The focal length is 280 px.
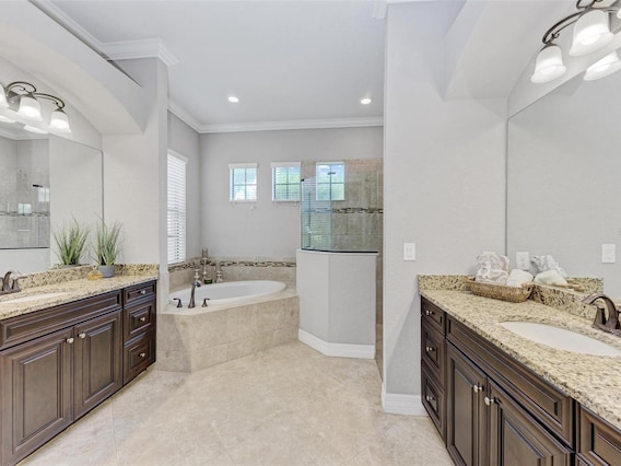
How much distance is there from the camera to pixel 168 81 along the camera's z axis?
315cm

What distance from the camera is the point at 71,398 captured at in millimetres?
1817

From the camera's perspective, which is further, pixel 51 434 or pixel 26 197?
pixel 26 197

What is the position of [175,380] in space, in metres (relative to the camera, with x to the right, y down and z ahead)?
(-1.20, 1.31, 2.52)

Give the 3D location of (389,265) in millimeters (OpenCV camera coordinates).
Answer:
(579, 237, 2097)

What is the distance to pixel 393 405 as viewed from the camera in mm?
2089

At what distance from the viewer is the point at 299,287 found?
3.55 m

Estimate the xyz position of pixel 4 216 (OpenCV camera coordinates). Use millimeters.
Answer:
(-2176, -120, 2000)

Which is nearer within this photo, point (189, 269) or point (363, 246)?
point (363, 246)

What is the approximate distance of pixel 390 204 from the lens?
2084mm

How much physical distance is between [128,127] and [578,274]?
3508mm

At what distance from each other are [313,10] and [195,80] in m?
1.61

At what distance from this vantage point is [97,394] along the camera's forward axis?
2022 mm

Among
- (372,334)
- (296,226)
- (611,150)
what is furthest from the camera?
(296,226)

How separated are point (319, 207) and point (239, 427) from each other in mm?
2516

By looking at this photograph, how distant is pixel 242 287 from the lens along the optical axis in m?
4.27

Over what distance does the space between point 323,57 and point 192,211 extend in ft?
9.31

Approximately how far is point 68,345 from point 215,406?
1074mm

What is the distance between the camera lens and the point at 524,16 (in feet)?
4.90

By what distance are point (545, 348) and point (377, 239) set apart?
255 centimetres

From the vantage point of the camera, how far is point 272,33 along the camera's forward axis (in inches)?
93.2

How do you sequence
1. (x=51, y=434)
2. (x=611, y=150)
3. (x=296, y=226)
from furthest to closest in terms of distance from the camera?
(x=296, y=226)
(x=51, y=434)
(x=611, y=150)

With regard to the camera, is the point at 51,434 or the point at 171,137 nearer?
the point at 51,434
